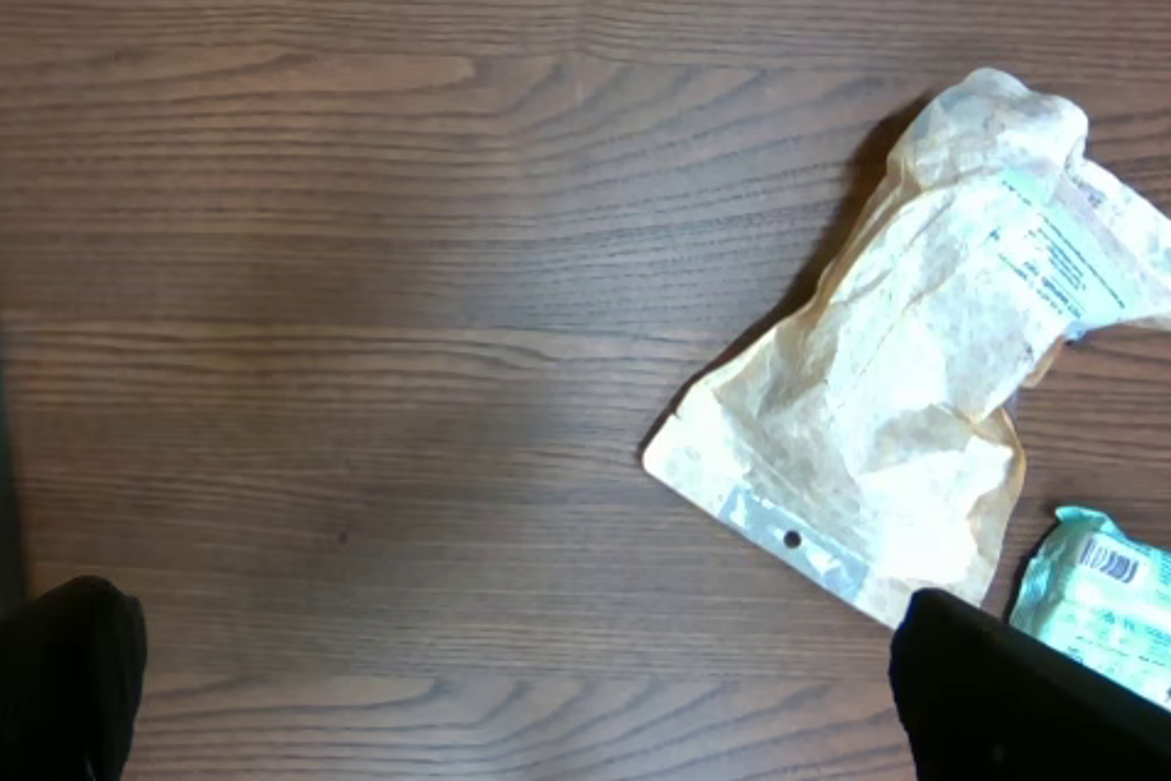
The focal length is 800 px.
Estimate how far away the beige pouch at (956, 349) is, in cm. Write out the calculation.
Physical size ≈ 20.9 cm
Edges: (768, 549), (1117, 181)
Apparent size = sqrt((1117 - 768)^2 + (549 - 181)^2) = 507 px
Depth = focal length * physical size / apparent size = 800 * 20.9 / 507 = 33.0 cm
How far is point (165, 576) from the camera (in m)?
0.362
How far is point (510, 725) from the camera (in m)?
0.368
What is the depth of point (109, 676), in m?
0.093
